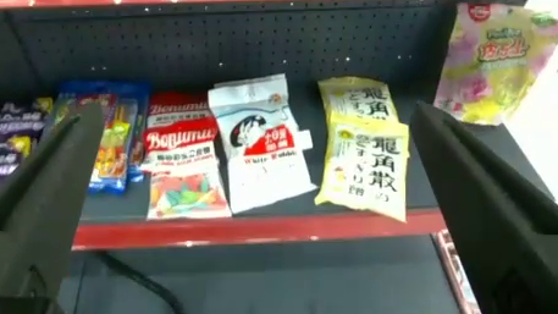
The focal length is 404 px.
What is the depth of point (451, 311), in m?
0.898
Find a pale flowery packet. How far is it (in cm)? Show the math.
Location: (501, 61)
Endpoints: (482, 124), (513, 5)
Apparent size = √((513 - 482)² + (124 - 5)²) = 123 px
Real size ≈ 20.5 cm
Depth = focal length · real size / apparent size = 404 · 20.5 / 123 = 67.3 cm
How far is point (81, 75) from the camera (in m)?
0.765
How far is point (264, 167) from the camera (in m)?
0.637
